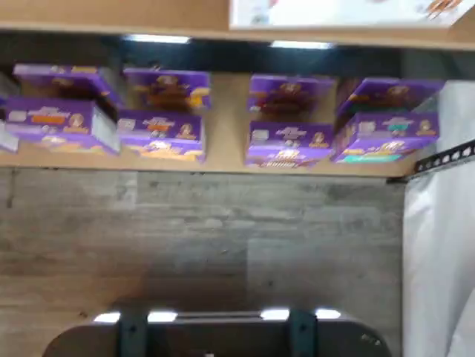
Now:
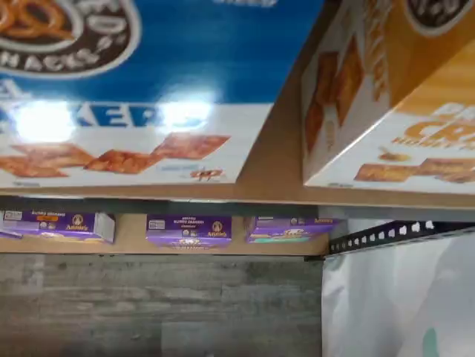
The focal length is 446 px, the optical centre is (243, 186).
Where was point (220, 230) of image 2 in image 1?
[321, 141]
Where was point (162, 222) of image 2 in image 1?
[266, 131]
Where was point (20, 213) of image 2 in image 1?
[133, 122]
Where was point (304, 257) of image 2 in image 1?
[387, 180]
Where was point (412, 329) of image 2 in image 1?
out of view
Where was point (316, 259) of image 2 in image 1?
[399, 181]
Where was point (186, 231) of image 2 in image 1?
[289, 141]
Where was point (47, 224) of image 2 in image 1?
[158, 132]
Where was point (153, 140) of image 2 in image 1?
out of view
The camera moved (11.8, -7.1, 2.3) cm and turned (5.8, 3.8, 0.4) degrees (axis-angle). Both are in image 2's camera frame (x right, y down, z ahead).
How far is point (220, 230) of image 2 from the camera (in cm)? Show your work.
Same point in image 1: (321, 141)
Lens distortion: small
Without the rotation = (321, 141) rotated by (-5.8, -3.8, -0.4) degrees = (290, 186)
Shift in x = 290 - 220 = 70 px
Pixels from centre = 290 - 243 = 47 px
Depth = (focal length * move right - pixels from centre * move ahead) / shift = (446 * 11.8 - 47 * 2.3) / 70 = (5262.8 - 108.1) / 70 = 5154.7 / 70 = 73.6 cm
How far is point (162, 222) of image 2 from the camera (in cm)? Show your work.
Same point in image 1: (266, 131)
Lens distortion: small
Without the rotation = (266, 131) rotated by (-5.8, -3.8, -0.4) degrees = (236, 176)
Shift in x = 236 - 162 = 74 px
Pixels from centre = 236 - 243 = -7 px
Depth = (focal length * move right - pixels from centre * move ahead) / shift = (446 * 11.8 - (-7) * 2.3) / 74 = (5262.8 - (-16.1)) / 74 = 5278.9 / 74 = 71.3 cm
